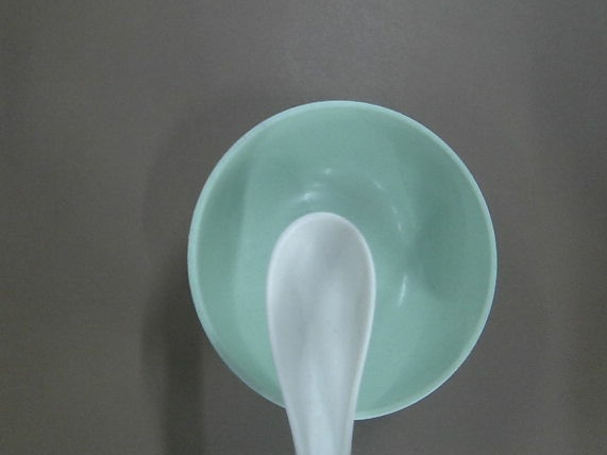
**Question:** depth of the spoon at <320, 318>
Options: 3.7 in | 6.5 in | 2.1 in | 11.7 in
**Answer:** 6.5 in

**Question:** Estimate the camera's range to the surface at <579, 159>.
Options: 11.6 in | 6.6 in | 20.3 in
**Answer:** 11.6 in

**Question:** Measure the surface at <299, 304> to the spoon at <320, 318>, straight line. Use inches.
**Answer:** 0.3 in

**Question:** Quick one: depth of the surface at <3, 225>?
Options: 19.4 in | 9.0 in | 41.5 in
**Answer:** 9.0 in

**Question:** Are the camera and the surface at <299, 304> separated by more than 16 in?
Options: No | Yes
**Answer:** No

**Question:** So how far away from us is the surface at <114, 151> in this picture?
Options: 5.9 in | 3.7 in | 9.6 in
**Answer:** 9.6 in

